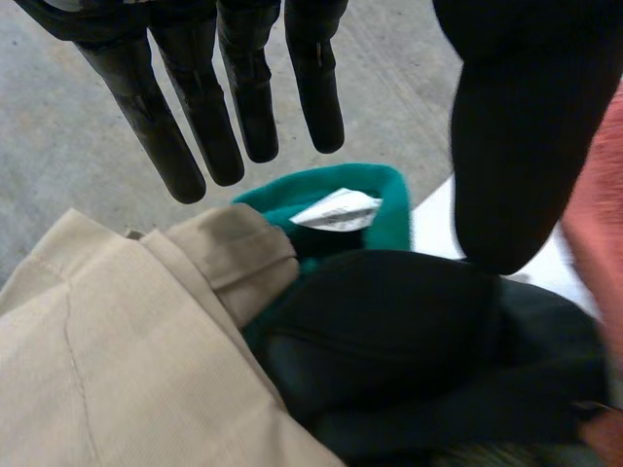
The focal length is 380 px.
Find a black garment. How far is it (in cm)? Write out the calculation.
Location: (401, 354)
Edge pixels: (420, 255), (439, 446)
Size in pixels = √((439 − 420)² + (446 − 255)²) = 192 px
Real size ≈ 6.4 cm
Depth = focal length × real size ÷ size in pixels = 380 × 6.4 ÷ 192 = 12.7 cm
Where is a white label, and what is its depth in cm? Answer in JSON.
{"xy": [345, 211], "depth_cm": 20.1}
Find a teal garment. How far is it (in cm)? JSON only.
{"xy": [286, 197], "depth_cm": 22.3}
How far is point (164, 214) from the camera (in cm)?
50.0
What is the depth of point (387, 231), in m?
0.17
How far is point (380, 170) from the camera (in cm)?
21.1
